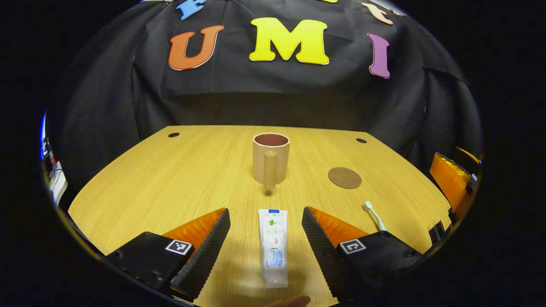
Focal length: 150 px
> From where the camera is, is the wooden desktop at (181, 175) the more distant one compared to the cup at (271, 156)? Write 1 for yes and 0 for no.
1
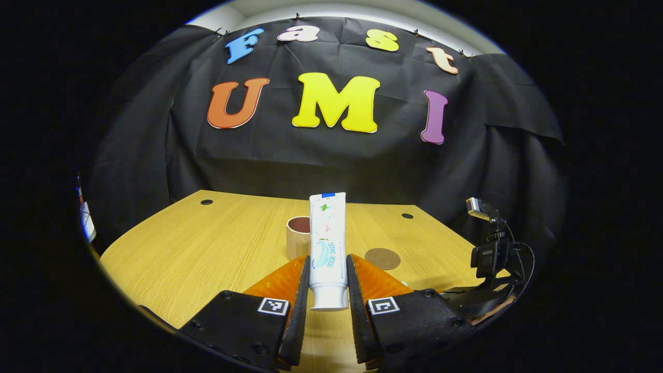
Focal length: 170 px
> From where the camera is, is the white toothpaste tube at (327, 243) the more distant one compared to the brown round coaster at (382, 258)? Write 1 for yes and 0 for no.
0
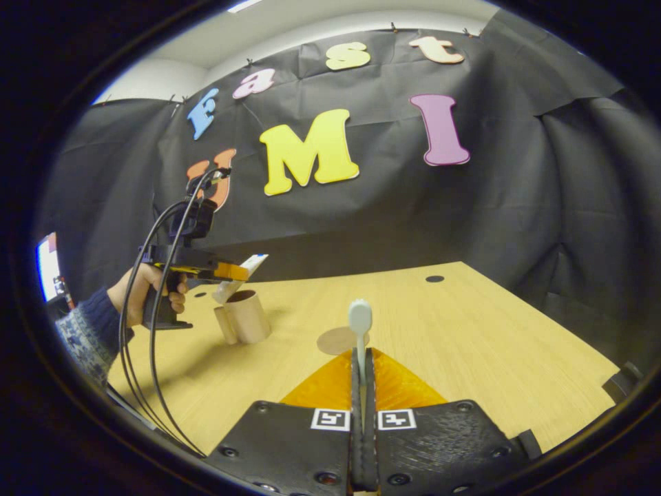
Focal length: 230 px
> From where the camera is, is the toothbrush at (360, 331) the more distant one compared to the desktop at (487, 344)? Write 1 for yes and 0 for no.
0
